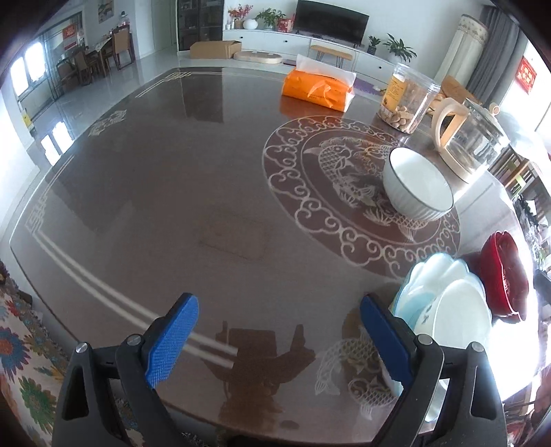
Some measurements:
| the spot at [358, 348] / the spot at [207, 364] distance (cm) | 14 |
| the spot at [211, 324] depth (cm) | 17 |
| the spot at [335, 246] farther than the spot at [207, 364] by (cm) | 7 |
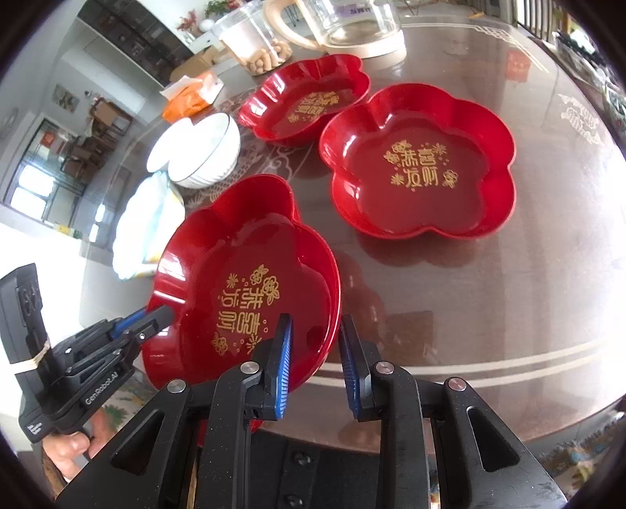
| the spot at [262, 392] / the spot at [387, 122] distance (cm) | 26 |
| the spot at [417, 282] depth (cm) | 18 |
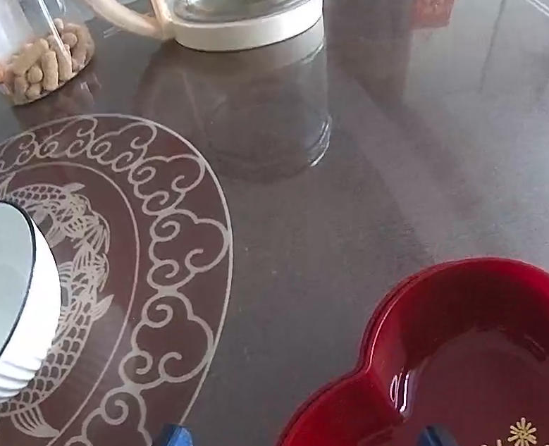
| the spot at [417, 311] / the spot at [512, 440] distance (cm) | 7 |
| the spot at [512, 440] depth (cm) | 13 |
